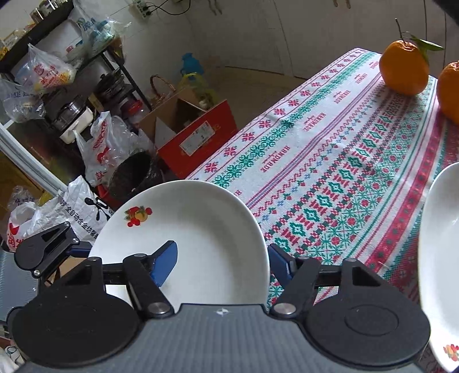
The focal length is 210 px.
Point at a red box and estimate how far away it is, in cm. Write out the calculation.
Location: (198, 137)
Opposite edges: (158, 153), (212, 107)
Span in the image = √((212 − 158)² + (153 − 107)²) = 71 px
Physical span ≈ 24.0 cm
Depth = focal length × physical span ÷ span in the image = 210 × 24.0 ÷ 71 = 71.0 cm
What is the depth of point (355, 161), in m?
0.175
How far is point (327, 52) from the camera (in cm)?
77.6
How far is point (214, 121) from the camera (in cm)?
72.6
